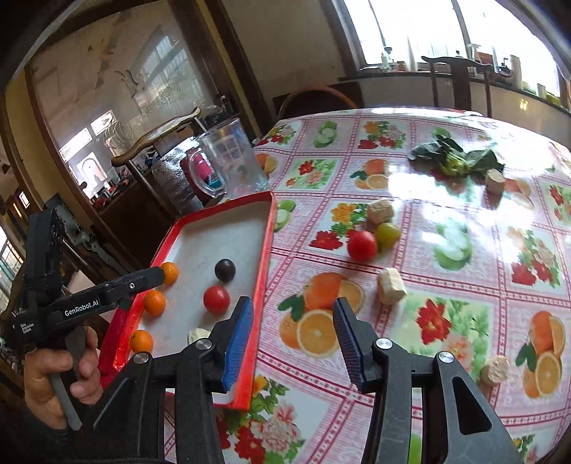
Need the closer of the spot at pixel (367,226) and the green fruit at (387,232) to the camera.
the green fruit at (387,232)
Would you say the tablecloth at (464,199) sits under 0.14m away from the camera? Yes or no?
no
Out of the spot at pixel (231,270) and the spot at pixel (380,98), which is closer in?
the spot at pixel (231,270)
